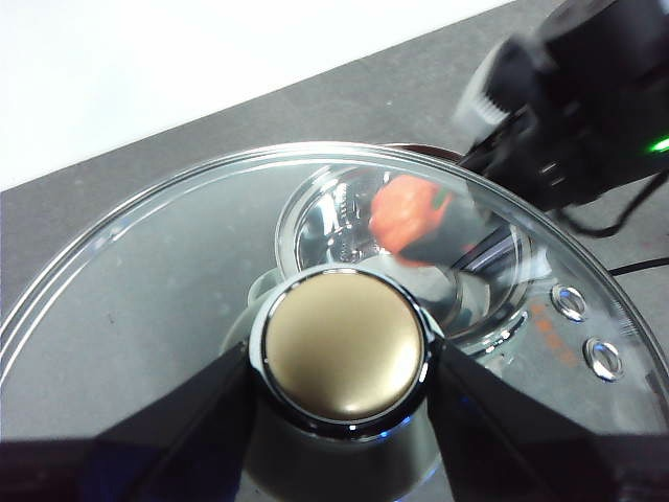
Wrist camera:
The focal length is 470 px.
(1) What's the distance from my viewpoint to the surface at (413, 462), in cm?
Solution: Around 11.5 cm
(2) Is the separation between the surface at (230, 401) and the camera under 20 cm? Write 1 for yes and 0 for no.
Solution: 1
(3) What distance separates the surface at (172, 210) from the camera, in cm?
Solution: Around 18.8 cm
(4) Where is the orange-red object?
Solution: It is in the shiny metal pot, next to the dark robot gripper at the upper right.
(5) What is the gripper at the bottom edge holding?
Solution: It is holding the clear lid by its round knob.
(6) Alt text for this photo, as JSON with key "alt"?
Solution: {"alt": "A wrist camera view of a clear lid with a round knob, with a shiny metal pot and a second robot arm beyond it on a grey surface."}
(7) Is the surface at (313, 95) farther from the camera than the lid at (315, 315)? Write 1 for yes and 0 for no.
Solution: 1
